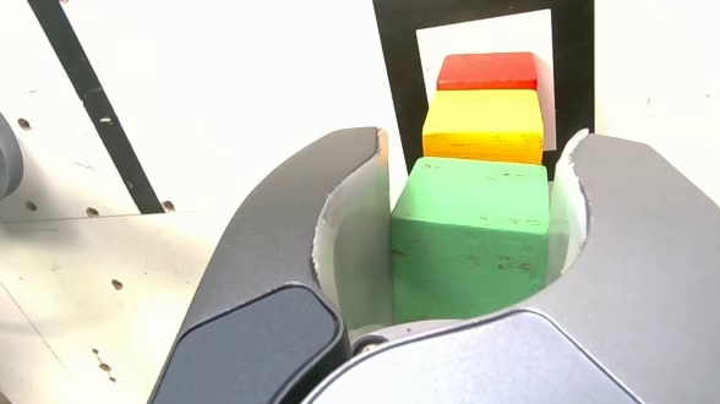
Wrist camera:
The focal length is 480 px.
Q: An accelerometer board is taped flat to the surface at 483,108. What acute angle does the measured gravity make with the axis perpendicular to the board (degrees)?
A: 89
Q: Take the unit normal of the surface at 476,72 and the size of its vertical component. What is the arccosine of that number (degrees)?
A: 89
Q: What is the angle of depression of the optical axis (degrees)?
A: 54
